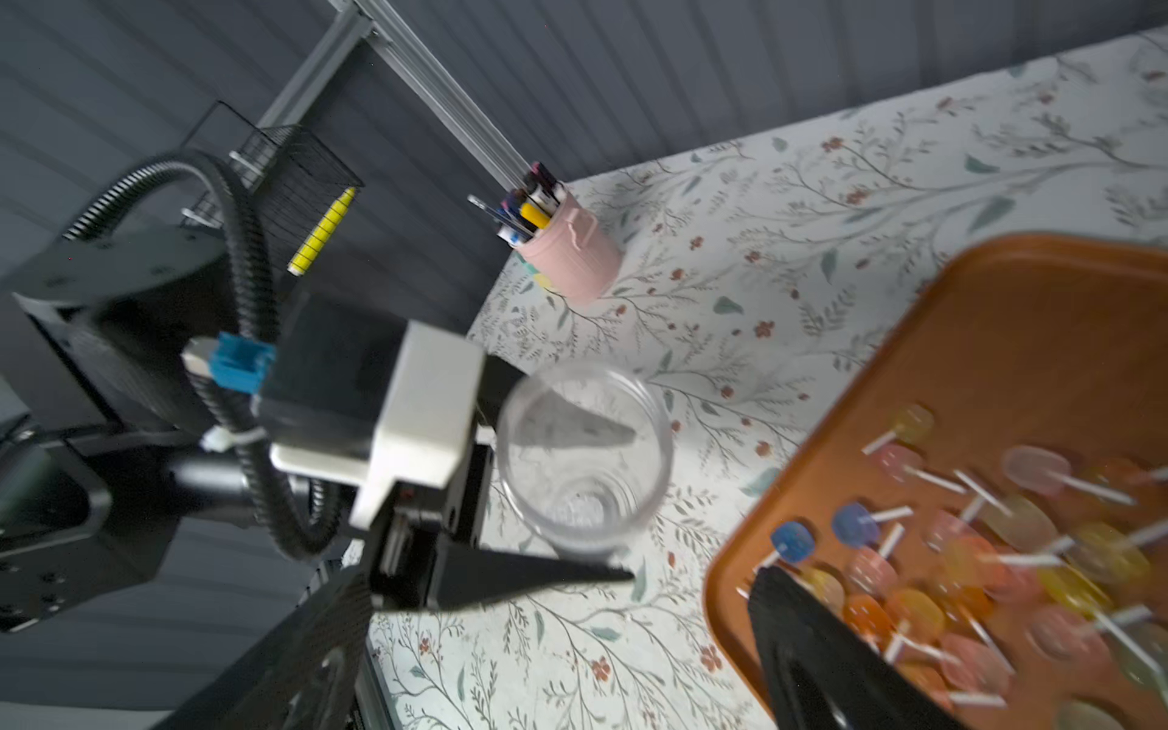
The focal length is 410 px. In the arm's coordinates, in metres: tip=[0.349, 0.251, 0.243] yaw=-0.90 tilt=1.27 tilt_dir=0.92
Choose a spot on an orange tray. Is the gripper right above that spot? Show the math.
Orange tray: pixel (1028, 348)
Spot straight below the gripper: (818, 682)
Gap right in the image ≈ 0.164 m
Gap up in the image ≈ 0.137 m
Image right, in the arm's axes = (cos(yaw), sin(yaw)) = (cos(-0.90), sin(-0.90)) = (0.622, -0.783)
Image up, in the arm's axes = (-sin(yaw), cos(yaw)) = (0.783, 0.622)
Move = gap right · image right + gap up · image up = 0.164 · (0.622, -0.783) + 0.137 · (0.783, 0.622) = (0.209, -0.043) m
Target = tip + move = (0.349, 0.251) + (0.209, -0.043) = (0.558, 0.208) m
Length of the move = √(0.209² + (-0.043)²) = 0.213 m
Lined up (within 0.02 m)? 0.213 ≥ 0.02, so no
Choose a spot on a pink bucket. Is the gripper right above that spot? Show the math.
Pink bucket: pixel (573, 254)
Spot straight below the gripper: (818, 682)
Gap right in the image ≈ -0.111 m
Gap up in the image ≈ 0.379 m
Image right, in the arm's axes = (cos(yaw), sin(yaw)) = (cos(-0.90), sin(-0.90)) = (0.622, -0.783)
Image up, in the arm's axes = (-sin(yaw), cos(yaw)) = (0.783, 0.622)
Move = gap right · image right + gap up · image up = -0.111 · (0.622, -0.783) + 0.379 · (0.783, 0.622) = (0.228, 0.323) m
Target = tip + move = (0.349, 0.251) + (0.228, 0.323) = (0.577, 0.574) m
Length of the move = √(0.228² + 0.323²) = 0.395 m
Lined up (within 0.02 m)? 0.395 ≥ 0.02, so no
